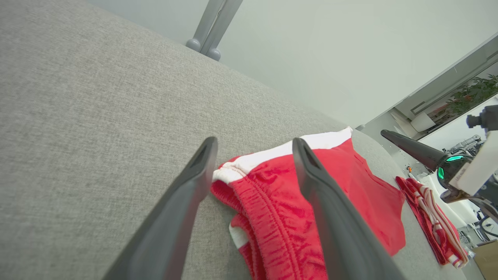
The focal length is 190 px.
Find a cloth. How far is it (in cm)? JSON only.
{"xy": [438, 228], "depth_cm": 33.6}
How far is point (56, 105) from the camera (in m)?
0.12
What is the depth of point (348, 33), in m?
0.62
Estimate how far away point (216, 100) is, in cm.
21.4
